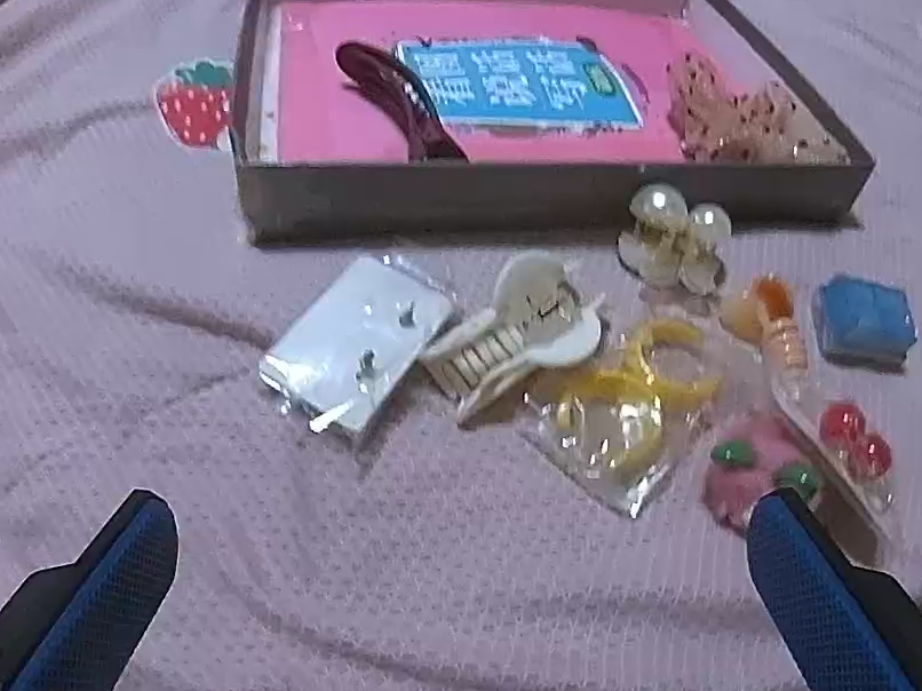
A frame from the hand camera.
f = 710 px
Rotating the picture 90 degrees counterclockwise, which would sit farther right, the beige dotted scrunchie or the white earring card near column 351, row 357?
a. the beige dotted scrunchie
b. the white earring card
b
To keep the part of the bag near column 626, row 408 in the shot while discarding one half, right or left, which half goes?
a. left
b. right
a
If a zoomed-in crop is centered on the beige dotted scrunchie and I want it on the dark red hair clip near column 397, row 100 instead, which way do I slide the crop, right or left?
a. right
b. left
b
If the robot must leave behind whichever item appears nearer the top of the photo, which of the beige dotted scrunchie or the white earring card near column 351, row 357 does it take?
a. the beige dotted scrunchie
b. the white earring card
b
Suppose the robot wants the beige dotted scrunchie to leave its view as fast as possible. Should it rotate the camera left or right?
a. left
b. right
a
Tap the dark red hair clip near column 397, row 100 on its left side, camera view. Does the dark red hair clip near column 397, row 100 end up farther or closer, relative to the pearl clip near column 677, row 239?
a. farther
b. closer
b
